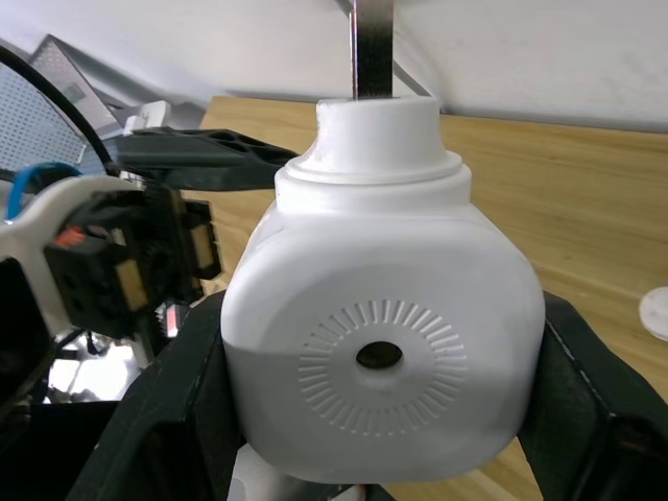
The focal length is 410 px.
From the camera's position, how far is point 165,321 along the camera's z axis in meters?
0.165

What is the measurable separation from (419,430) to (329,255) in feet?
0.129

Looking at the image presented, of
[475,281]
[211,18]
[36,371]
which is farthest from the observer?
[211,18]

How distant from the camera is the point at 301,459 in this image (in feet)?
0.255

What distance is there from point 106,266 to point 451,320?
0.117 meters

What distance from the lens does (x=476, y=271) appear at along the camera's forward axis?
0.066 m

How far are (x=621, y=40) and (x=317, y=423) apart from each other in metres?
0.254

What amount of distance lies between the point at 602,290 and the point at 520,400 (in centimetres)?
21.7

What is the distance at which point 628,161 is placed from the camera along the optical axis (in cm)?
25.8

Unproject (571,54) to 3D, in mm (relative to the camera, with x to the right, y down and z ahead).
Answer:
(143, -116, 242)

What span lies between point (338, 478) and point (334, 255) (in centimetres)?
4.7

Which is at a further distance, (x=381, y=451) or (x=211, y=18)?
(x=211, y=18)

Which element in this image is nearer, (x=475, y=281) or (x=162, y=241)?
(x=475, y=281)

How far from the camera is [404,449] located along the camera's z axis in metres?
0.078

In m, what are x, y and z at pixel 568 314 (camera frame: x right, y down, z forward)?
(0.043, 0.012, 0.074)

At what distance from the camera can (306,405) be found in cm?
7.4

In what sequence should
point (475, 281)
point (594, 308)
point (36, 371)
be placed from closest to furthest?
point (475, 281)
point (36, 371)
point (594, 308)

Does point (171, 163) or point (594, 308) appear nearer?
point (171, 163)

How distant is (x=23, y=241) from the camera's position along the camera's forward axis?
0.137 meters

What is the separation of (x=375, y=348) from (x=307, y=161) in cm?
3.6

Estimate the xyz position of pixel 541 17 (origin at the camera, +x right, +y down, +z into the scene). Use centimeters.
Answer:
(11.5, -12.8, 22.2)

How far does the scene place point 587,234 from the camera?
0.856 feet

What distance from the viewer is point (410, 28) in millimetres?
286
